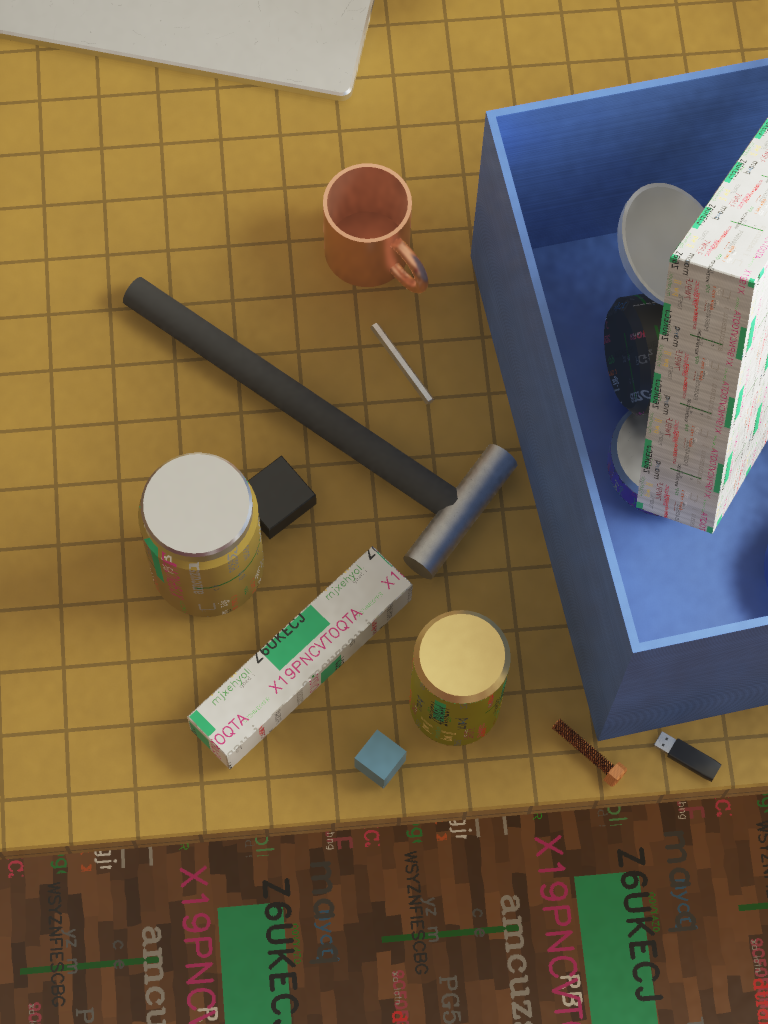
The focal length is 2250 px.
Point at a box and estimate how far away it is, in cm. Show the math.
Pixel: (300, 657)
Edge pixels: (206, 745), (395, 568)
Span in pixels = √((395 − 206)² + (745 − 568)²) = 259 px
Actual span ≈ 18.7 cm
Distance = focal length × actual span ÷ span in pixels = 2250 × 18.7 ÷ 259 = 162.5 cm
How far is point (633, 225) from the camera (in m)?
1.625
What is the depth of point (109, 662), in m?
1.644
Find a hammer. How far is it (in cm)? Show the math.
Pixel: (339, 430)
Edge pixels: (198, 315), (474, 522)
Span in pixels = √((474 − 198)² + (522 − 315)²) = 345 px
Actual span ≈ 26.7 cm
Distance = focal length × actual span ÷ span in pixels = 2250 × 26.7 ÷ 345 = 174.1 cm
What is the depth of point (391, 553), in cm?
167.6
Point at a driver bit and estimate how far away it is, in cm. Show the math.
Pixel: (402, 363)
Edge pixels: (373, 324), (430, 402)
Span in pixels = √((430 − 373)² + (402 − 324)²) = 97 px
Actual span ≈ 7.8 cm
Distance = focal length × actual span ÷ span in pixels = 2250 × 7.8 ÷ 97 = 180.9 cm
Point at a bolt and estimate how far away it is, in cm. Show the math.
Pixel: (591, 754)
Edge pixels: (560, 719), (619, 778)
Span in pixels = √((619 − 560)² + (778 − 719)²) = 83 px
Actual span ≈ 6.1 cm
Distance = focal length × actual span ÷ span in pixels = 2250 × 6.1 ÷ 83 = 165.4 cm
